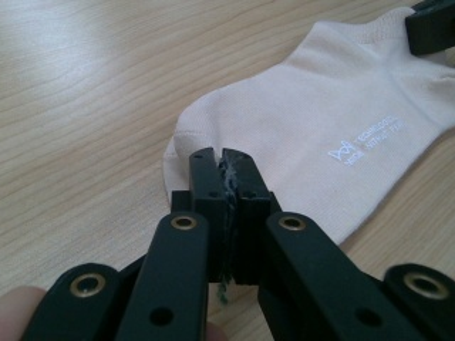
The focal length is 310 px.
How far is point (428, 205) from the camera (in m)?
0.131
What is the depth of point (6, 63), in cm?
16.2
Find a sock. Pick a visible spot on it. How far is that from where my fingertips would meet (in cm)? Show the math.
Where the fingertips would meet: pixel (215, 188), depth ≈ 11.2 cm
Sock: pixel (334, 118), depth ≈ 14.5 cm
Ahead = object depth - fingertip depth = 14.5 - 11.2 = 3.3 cm
Right of the fingertips ≈ 5.9 cm
Down from the fingertips ≈ -3.1 cm
Distance = √(ahead² + right² + down²) = √(3.3² + 5.9² + (-3.1)²) = 7.4 cm
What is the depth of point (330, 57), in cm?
16.8
